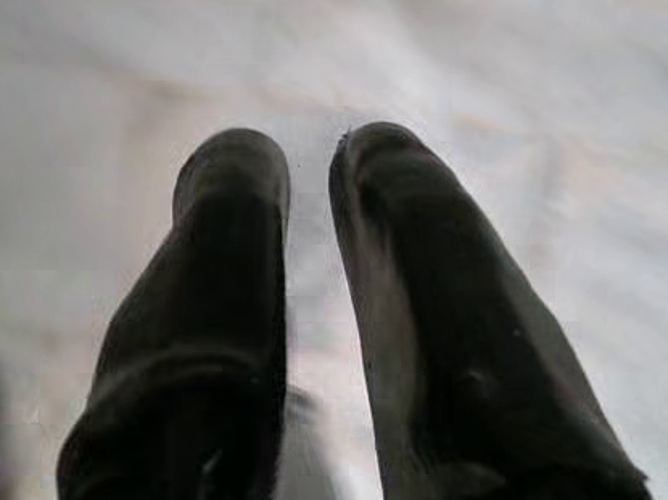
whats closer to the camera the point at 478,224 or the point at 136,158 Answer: the point at 478,224
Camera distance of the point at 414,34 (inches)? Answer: 25.3 in
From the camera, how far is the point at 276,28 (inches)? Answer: 24.5 in
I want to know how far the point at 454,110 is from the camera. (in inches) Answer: 25.7 in
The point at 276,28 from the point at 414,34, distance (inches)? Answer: 5.4 in
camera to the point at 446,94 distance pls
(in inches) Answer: 25.6 in
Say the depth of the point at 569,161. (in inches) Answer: 26.8 in
